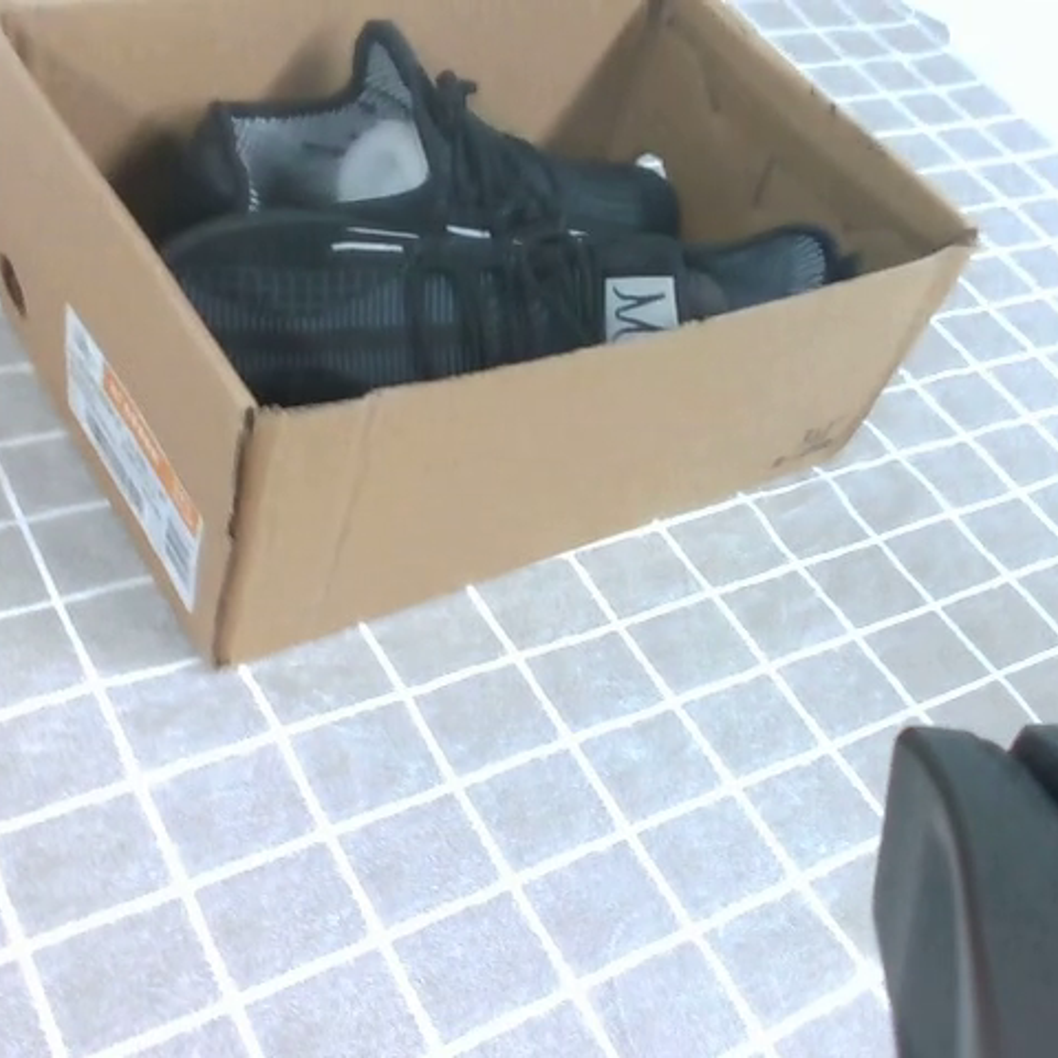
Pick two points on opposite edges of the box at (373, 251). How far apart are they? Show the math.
True span ≈ 32.6 cm
Endpoints: (36, 364), (827, 100)
Apparent span = √((827 - 36)² + (364 - 100)²) = 834 px
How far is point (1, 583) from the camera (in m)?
0.44
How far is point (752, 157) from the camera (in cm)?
57.6
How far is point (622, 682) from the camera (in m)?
0.48
